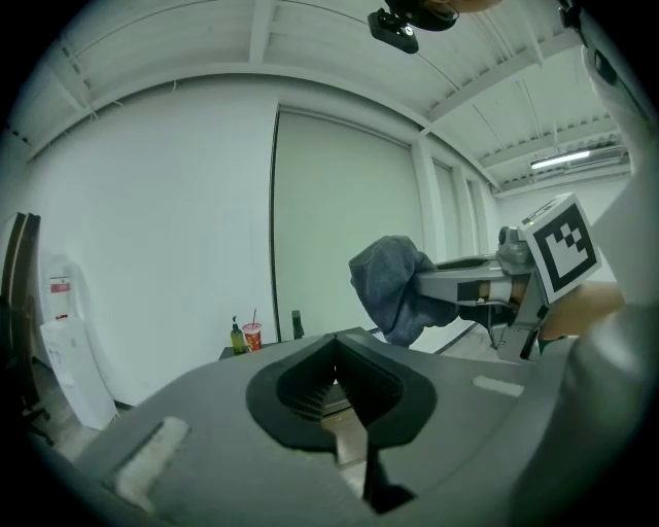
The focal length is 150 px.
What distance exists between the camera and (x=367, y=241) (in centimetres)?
125.8

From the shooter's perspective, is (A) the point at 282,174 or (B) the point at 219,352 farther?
(A) the point at 282,174

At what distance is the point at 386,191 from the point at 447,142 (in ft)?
4.40

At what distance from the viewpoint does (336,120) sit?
3.772 ft

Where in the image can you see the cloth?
(391, 283)

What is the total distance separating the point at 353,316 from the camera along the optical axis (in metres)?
1.22

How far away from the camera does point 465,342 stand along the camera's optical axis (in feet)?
5.18

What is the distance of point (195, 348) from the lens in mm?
660

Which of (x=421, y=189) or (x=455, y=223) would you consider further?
(x=455, y=223)

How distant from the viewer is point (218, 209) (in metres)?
0.74

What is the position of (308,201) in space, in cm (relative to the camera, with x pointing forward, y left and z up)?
(108.4, 15.5, 42.3)

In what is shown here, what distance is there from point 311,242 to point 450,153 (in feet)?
7.72

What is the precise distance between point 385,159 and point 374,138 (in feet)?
0.82

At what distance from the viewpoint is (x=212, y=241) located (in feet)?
2.40

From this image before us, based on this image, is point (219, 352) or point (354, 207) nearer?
point (219, 352)

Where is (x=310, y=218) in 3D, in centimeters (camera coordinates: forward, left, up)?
(109.1, 13.8, 29.2)

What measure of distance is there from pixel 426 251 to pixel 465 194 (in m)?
1.29

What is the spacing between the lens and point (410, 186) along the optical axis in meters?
1.47
